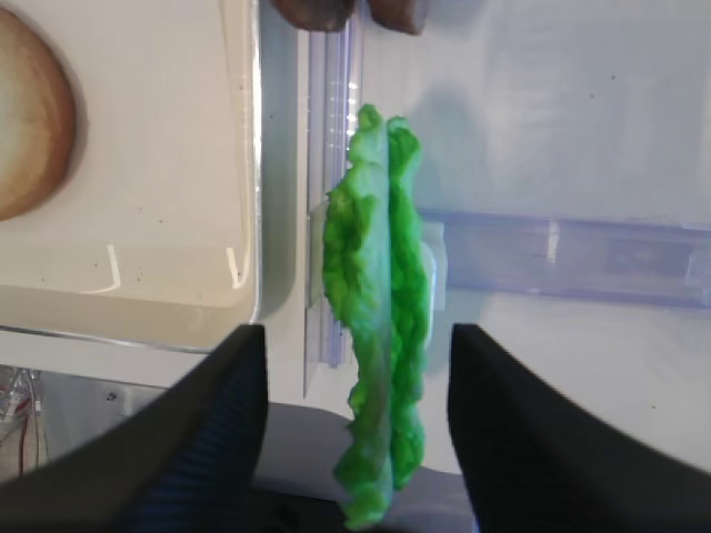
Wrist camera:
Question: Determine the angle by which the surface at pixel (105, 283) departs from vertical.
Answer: 89°.

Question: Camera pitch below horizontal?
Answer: 69°.

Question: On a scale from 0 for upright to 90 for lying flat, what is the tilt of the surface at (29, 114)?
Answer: 80°.

